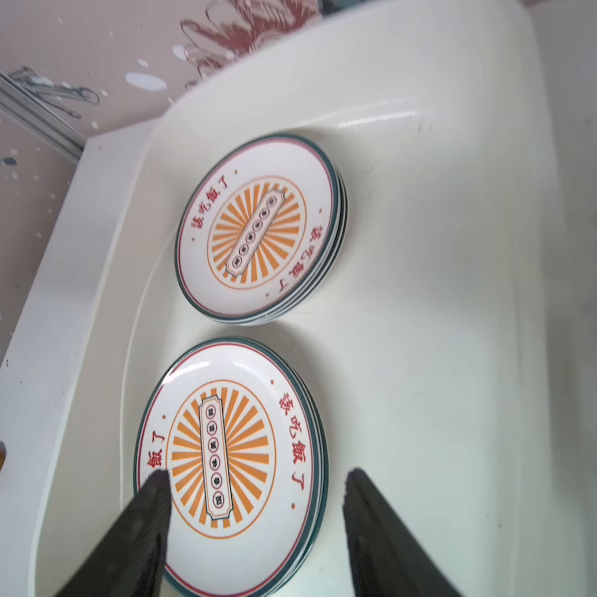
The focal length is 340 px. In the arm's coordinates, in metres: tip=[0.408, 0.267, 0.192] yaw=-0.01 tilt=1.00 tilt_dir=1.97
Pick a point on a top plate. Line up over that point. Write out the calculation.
Top plate: pixel (253, 233)
Where the gripper would land: (387, 464)
Gap right in the picture ≈ -0.088 m
Gap up in the picture ≈ 0.189 m
Picture right, in the arm's axes = (cos(yaw), sin(yaw)) = (cos(-0.01), sin(-0.01)) = (1.000, -0.010)
Picture up, in the arm's axes = (-sin(yaw), cos(yaw)) = (0.010, 1.000)
Move = gap right × picture right + gap up × picture up = -0.088 × (1.000, -0.010) + 0.189 × (0.010, 1.000) = (-0.086, 0.190) m
Goal = tip + move = (0.408, 0.267) + (-0.086, 0.190) = (0.322, 0.457) m
Distance to move = √((-0.086)² + 0.190²) = 0.209 m
Lined up already (within 0.02 m)? 0.209 ≥ 0.02, so no
